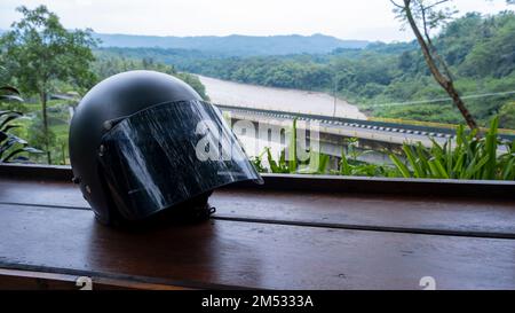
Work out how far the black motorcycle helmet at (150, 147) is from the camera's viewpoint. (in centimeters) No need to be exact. 105 cm
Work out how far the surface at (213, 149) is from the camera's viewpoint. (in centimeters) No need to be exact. 107 cm
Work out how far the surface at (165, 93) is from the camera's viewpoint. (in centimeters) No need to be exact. 109 cm
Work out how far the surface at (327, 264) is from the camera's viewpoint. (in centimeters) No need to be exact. 99 cm
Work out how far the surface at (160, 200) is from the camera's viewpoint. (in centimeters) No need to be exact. 103 cm
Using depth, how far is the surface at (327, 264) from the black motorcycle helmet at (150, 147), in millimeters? 350 mm
